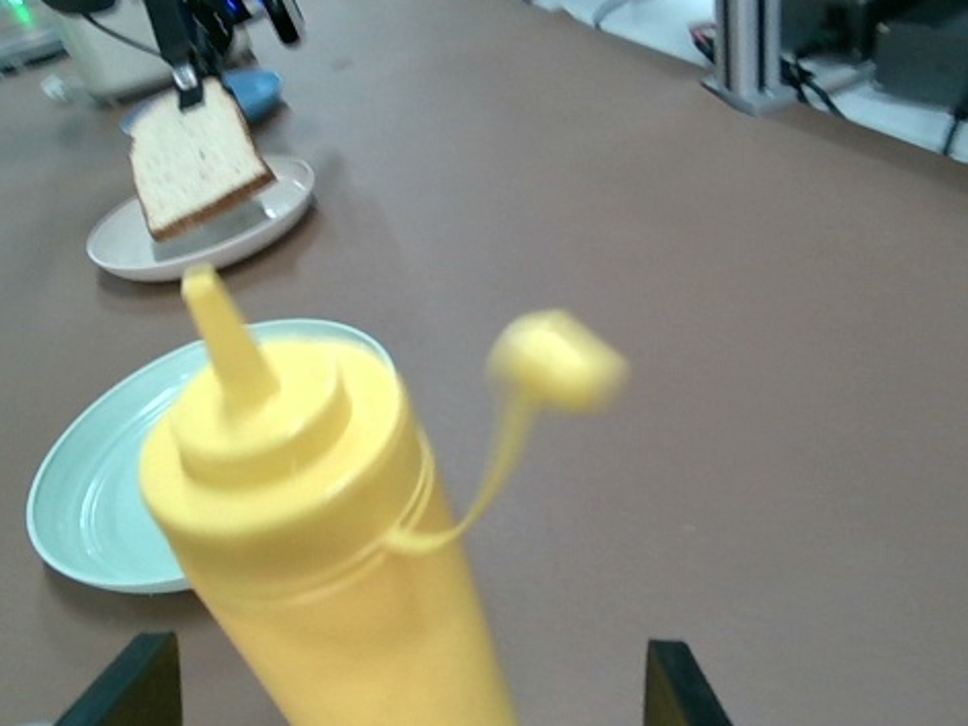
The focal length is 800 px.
Prompt: To close up the space between the gripper and the mint-green plate @ (x=91, y=528), which way should the gripper move sideways?
Response: left

Prompt: Which direction, right or left, gets the yellow plastic squeeze bottle over to the mint-green plate @ (x=91, y=528)?
Response: left

Prompt: Moving the gripper 0.17 meters ahead, are its fingertips left short of the mint-green plate @ (x=91, y=528)? Yes or no?
Response: Yes.

Prompt: To reach the yellow plastic squeeze bottle, which is stationary, would the mint-green plate @ (x=91, y=528) move closer to the camera or farther from the camera?
Response: closer

Prompt: Which vertical direction in the frame moves the gripper away from the yellow plastic squeeze bottle?
Response: down

